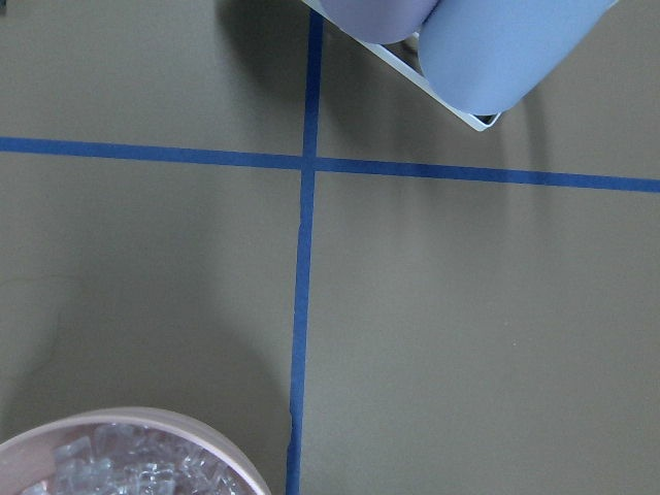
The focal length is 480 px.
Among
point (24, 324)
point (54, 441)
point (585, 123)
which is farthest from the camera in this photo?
point (585, 123)

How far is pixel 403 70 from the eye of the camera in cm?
35.2

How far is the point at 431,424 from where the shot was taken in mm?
361

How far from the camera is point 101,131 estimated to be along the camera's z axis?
33.7 cm

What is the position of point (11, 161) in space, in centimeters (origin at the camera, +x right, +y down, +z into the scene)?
(-22.3, -5.9, 33.1)

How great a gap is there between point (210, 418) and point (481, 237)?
9.48 inches

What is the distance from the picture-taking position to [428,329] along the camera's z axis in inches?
14.19

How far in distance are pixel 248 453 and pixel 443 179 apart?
249 mm

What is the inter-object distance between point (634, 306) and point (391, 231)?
0.671 feet

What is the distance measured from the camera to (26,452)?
0.280 metres

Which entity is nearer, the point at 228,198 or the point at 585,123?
the point at 228,198

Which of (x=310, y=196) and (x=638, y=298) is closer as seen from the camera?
(x=310, y=196)

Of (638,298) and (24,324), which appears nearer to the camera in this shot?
(24,324)

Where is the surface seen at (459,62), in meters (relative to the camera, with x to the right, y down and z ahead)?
(0.072, -0.103, 0.268)

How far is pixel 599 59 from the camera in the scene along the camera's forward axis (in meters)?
0.373

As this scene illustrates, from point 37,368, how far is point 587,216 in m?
0.422

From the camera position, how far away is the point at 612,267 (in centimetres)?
37.4

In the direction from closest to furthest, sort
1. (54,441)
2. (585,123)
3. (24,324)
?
(54,441), (24,324), (585,123)

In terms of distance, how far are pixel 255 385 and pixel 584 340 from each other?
25.6cm

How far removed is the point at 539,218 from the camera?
0.368m

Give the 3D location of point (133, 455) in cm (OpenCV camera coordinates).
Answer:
(-12.6, 13.4, 30.4)

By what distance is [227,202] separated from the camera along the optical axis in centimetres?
34.6

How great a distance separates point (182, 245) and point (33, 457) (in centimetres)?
15.8
